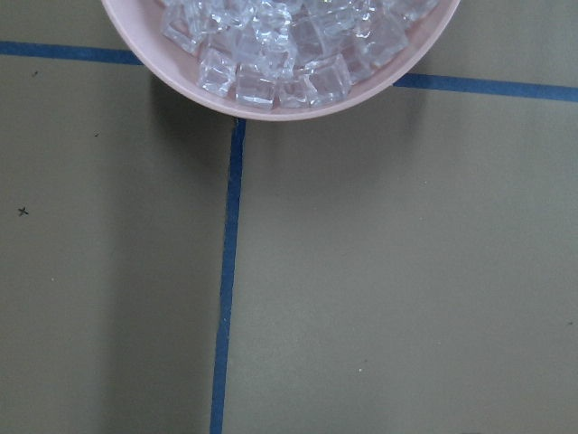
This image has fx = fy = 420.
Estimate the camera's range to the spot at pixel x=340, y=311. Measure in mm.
340 mm

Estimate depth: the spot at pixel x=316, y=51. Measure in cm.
26.2 cm

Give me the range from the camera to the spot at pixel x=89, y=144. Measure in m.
0.331 m

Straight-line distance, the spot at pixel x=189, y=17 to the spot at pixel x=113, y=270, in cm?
20.4 cm

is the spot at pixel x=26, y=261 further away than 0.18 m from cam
Yep

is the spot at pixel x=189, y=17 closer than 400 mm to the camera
Yep

